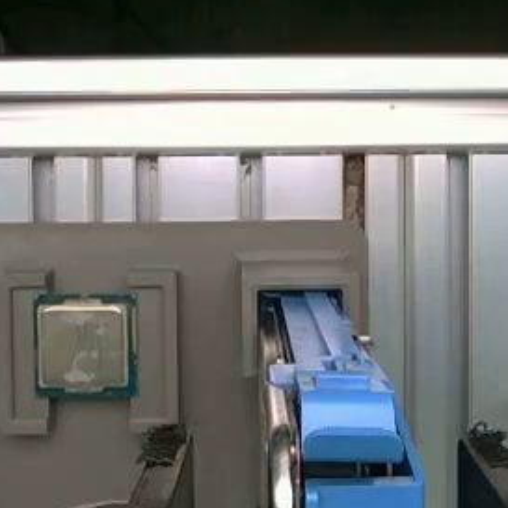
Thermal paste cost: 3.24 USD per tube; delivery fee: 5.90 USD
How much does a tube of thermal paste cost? 3.24 USD per tube
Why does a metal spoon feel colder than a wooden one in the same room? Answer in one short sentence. Metal conducts heat away from your hand faster than wood does.
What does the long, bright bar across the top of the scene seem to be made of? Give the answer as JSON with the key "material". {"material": "metal"}
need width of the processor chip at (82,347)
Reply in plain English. I'd estimate 36 millimetres.
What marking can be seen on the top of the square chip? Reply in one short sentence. Its top has pale, uneven smudges.
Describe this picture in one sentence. A computer processor sits in a grey holder next to a blue mechanical part, with silvery ridged metal behind them.
